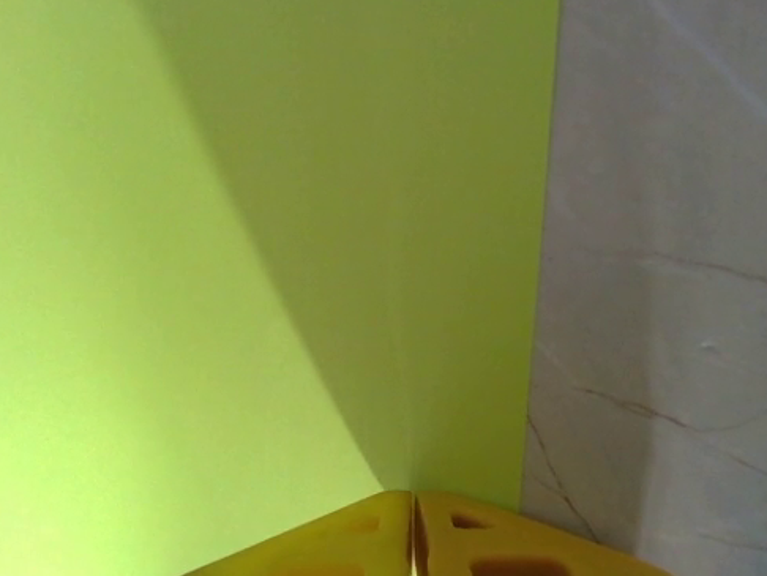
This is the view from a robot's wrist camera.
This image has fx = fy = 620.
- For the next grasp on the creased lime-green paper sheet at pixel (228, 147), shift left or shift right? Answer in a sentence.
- Horizontally, the creased lime-green paper sheet is offset from the gripper to the left.
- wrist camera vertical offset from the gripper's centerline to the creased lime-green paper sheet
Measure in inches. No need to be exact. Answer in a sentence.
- The up/down move of the end effector in its own frame that lines it up with the creased lime-green paper sheet is 2 in up.
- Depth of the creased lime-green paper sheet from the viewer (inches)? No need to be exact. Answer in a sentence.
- The camera is separated from the creased lime-green paper sheet by 3 in.
